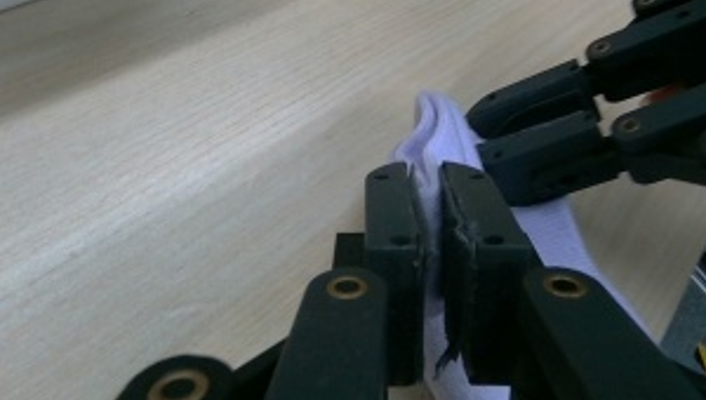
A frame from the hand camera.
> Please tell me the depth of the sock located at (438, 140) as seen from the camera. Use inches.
5.4
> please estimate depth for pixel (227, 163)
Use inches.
5.8
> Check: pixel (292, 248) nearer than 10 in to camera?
yes
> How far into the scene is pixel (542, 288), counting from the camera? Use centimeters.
6.6
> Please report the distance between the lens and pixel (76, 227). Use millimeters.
125
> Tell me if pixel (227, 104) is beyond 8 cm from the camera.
yes
